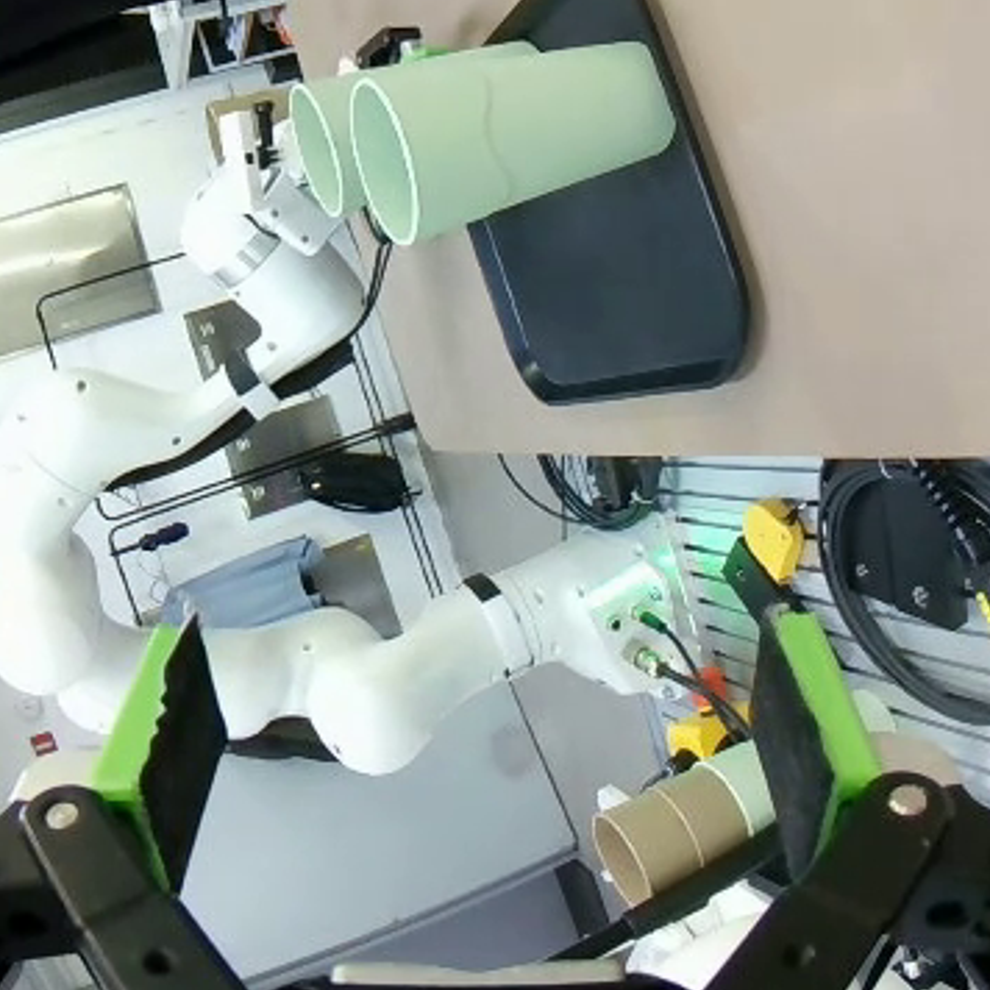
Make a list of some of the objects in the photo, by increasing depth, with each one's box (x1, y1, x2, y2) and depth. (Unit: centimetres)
light green cup: [350, 42, 676, 245], 46.7 cm
light green cup: [289, 42, 537, 217], 58.7 cm

